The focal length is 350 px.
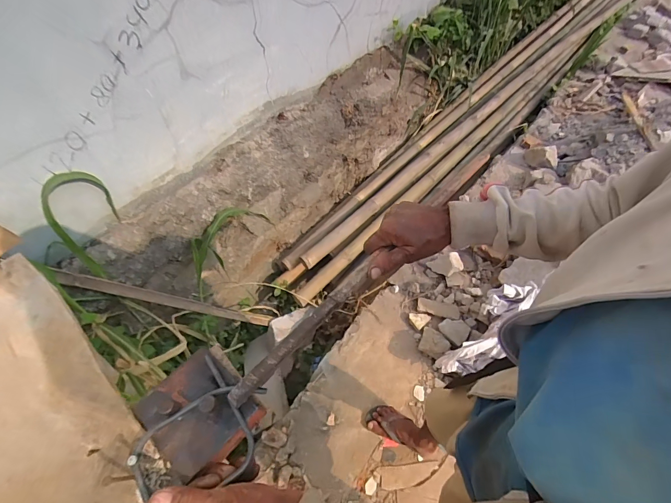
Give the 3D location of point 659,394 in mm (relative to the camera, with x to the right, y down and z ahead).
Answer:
(172, 76, 178)

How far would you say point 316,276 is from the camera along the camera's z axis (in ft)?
5.91

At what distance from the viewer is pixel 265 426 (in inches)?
56.85

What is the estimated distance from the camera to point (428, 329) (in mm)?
1418

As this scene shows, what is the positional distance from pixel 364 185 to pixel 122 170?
1246 mm

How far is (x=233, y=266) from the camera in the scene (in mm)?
1663

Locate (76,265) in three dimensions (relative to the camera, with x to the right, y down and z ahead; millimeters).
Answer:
(-826, 42, 1173)

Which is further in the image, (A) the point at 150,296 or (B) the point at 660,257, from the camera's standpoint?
(A) the point at 150,296

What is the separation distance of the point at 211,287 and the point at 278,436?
2.386 ft

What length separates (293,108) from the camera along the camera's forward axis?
1.54 meters

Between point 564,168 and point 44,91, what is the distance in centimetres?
219.8

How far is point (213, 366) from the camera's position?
395 mm

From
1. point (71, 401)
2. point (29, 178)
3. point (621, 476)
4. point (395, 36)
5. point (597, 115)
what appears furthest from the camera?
point (597, 115)

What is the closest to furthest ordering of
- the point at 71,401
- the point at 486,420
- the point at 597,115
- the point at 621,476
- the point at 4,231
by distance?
the point at 621,476 < the point at 71,401 < the point at 486,420 < the point at 4,231 < the point at 597,115

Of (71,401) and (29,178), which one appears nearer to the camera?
(71,401)

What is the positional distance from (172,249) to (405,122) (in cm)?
159.6

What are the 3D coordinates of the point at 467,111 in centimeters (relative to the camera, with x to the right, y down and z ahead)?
(93.2, -98.7, 235.9)

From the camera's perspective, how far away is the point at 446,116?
2315 millimetres

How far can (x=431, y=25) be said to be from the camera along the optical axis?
6.154 feet

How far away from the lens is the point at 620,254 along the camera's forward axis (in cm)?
25.3

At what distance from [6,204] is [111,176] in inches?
9.96

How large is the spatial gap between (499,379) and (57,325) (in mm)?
581

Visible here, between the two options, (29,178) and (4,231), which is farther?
(29,178)
